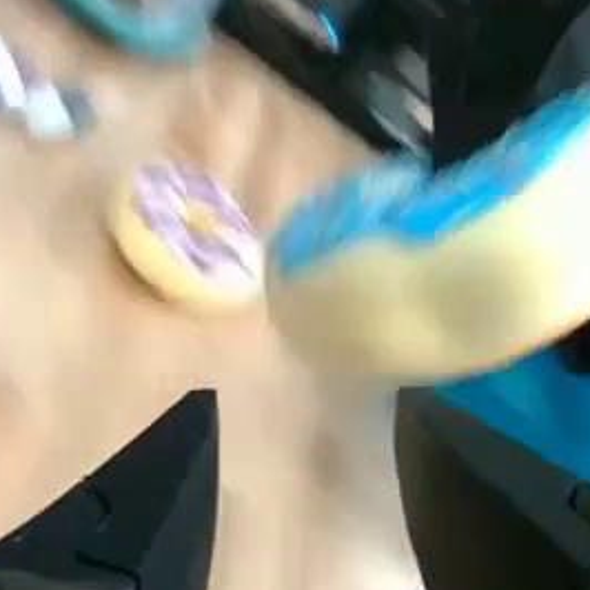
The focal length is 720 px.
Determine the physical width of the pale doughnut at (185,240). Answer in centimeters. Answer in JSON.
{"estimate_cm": 8.6}
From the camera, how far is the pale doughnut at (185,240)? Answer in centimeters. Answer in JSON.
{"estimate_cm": 35.6}
